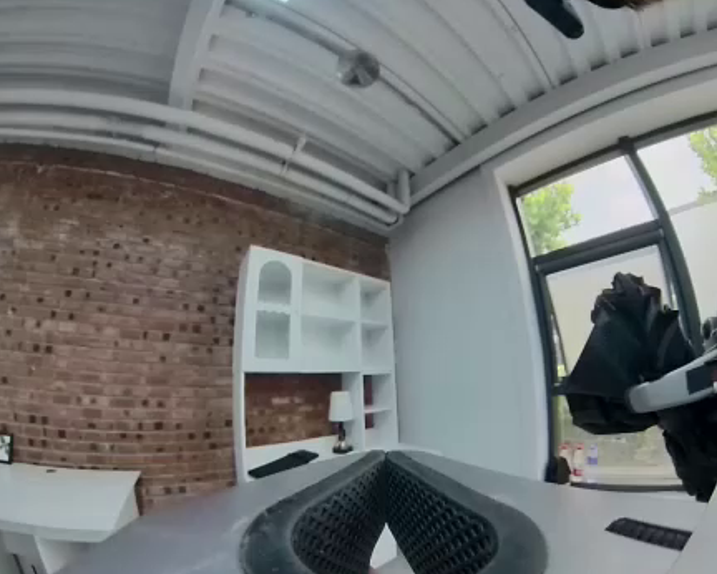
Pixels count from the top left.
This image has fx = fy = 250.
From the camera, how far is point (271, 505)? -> 0.06 m
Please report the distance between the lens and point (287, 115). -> 1.59 m
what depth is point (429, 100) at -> 1.47 m
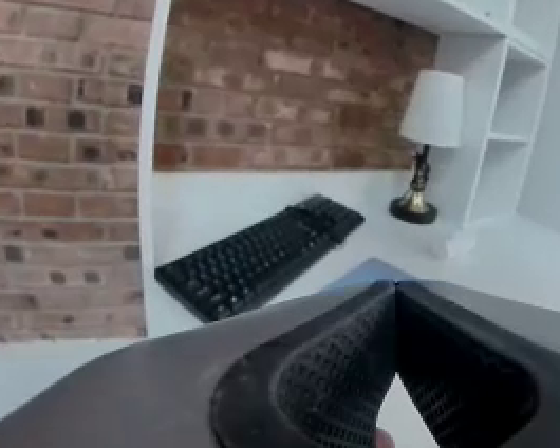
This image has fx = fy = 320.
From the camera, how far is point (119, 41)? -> 0.57 m
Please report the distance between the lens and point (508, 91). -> 0.75 m
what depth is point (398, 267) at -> 0.58 m
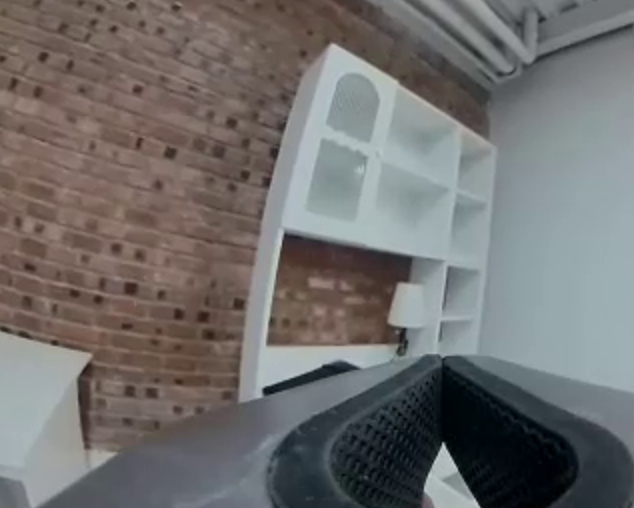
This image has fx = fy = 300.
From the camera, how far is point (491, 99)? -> 1.65 m
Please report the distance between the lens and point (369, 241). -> 1.03 m
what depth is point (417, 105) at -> 1.12 m
